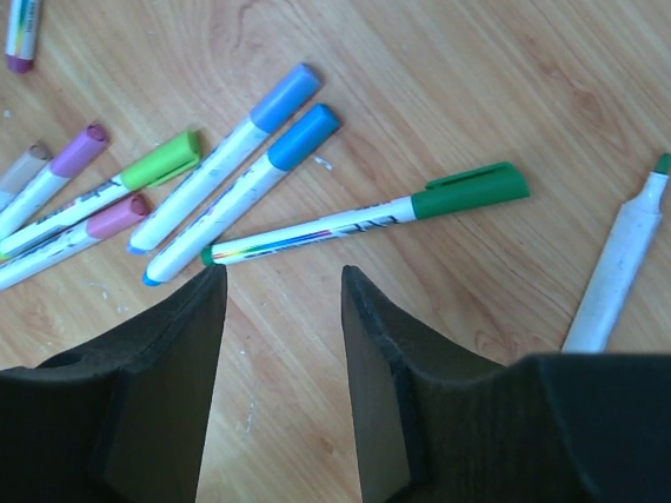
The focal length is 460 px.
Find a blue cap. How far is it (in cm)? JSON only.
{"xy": [301, 81], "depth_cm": 18.0}
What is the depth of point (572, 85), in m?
0.162
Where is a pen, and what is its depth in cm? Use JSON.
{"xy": [304, 137], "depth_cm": 18.5}
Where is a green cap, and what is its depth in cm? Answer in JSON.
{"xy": [496, 184], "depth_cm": 16.8}
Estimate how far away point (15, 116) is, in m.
0.235
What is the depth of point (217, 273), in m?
0.135
